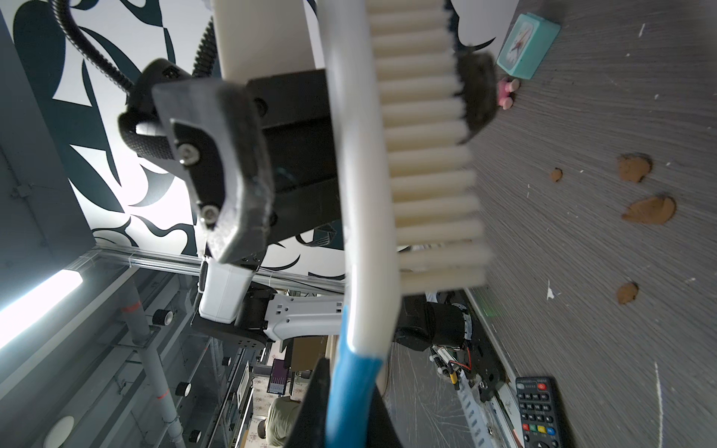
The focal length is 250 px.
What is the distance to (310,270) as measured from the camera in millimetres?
761

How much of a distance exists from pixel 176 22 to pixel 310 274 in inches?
24.33

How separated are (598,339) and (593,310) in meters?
0.024

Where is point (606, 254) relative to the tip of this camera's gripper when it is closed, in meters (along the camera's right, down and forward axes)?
(0.235, -0.027, 0.131)

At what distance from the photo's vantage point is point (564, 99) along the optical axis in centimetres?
29.1

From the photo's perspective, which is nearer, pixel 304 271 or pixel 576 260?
pixel 576 260

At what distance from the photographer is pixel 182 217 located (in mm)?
679

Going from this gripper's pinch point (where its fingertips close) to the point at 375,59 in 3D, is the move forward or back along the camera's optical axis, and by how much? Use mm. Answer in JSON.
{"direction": "back", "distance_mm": 39}

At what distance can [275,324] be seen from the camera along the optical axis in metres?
0.407

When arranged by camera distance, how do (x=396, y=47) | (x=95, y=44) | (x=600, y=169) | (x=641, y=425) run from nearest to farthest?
(x=396, y=47)
(x=641, y=425)
(x=600, y=169)
(x=95, y=44)

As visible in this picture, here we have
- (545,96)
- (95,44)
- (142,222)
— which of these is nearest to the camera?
(545,96)

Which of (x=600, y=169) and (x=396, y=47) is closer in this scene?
(x=396, y=47)

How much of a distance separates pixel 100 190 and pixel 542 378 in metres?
0.949

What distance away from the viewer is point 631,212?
0.690 feet

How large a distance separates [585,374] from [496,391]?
12.7cm

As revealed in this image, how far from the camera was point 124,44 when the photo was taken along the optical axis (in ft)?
1.616

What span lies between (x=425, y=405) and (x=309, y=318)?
0.313m

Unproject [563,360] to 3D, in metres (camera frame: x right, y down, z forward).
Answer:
(0.220, 0.126, 0.252)

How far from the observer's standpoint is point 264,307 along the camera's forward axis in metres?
0.426

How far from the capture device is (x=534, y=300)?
0.296m

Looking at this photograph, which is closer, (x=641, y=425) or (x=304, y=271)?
(x=641, y=425)

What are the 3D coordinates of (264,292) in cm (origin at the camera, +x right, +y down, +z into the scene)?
(-14.4, 11.0, 44.5)

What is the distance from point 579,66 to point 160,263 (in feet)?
3.137

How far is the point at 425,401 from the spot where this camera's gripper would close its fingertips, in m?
0.527

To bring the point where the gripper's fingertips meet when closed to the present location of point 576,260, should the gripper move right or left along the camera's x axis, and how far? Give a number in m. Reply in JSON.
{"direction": "right", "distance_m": 0.233}

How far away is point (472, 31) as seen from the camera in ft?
1.526

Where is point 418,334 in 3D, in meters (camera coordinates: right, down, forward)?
(0.108, 0.151, 0.374)
